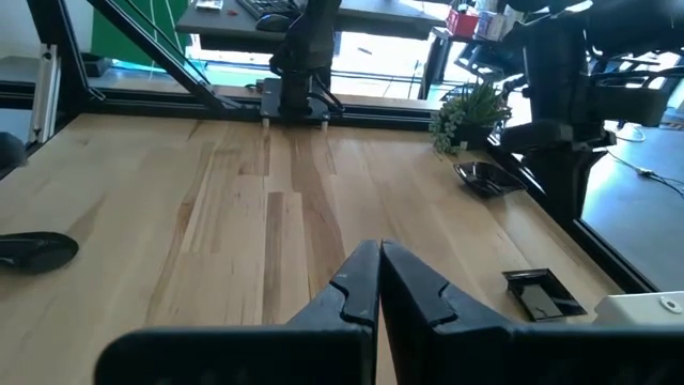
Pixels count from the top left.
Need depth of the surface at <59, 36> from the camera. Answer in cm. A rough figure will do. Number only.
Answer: 51
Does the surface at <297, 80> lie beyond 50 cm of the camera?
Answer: yes
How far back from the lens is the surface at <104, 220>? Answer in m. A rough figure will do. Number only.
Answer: 0.38
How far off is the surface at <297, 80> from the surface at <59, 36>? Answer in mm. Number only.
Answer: 361
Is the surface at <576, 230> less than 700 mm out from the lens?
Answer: yes
